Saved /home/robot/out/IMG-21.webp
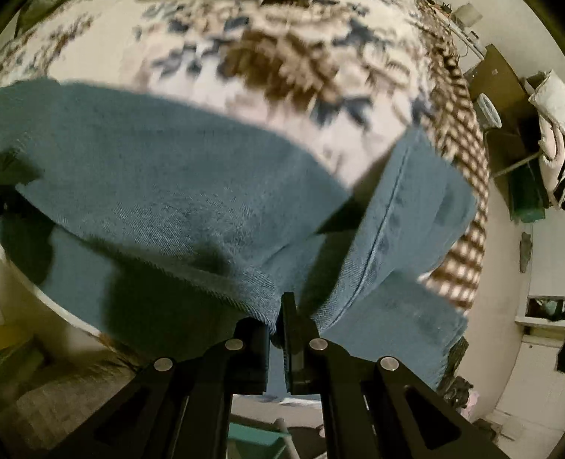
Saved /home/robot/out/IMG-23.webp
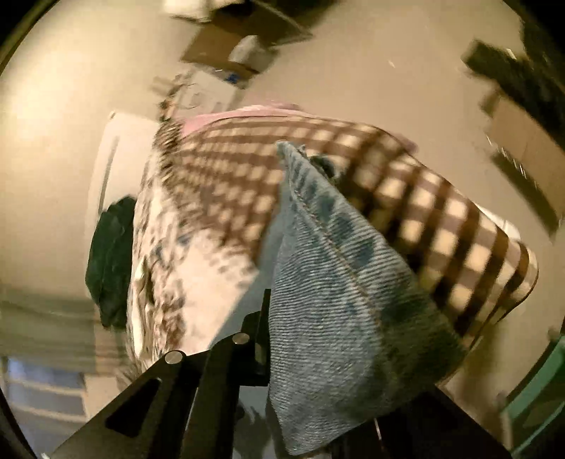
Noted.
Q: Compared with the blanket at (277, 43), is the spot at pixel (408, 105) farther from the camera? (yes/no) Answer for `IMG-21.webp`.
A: yes
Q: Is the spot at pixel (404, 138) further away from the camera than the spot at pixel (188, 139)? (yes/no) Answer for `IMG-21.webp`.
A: yes
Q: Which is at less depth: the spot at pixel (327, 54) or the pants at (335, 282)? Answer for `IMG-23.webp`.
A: the pants at (335, 282)
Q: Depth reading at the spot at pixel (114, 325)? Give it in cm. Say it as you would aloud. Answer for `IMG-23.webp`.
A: one hundred eight centimetres
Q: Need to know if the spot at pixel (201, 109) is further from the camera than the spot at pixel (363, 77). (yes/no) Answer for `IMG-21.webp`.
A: no
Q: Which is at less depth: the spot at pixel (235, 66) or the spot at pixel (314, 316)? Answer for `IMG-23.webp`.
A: the spot at pixel (314, 316)
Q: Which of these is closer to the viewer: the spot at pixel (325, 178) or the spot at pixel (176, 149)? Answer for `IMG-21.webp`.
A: the spot at pixel (176, 149)
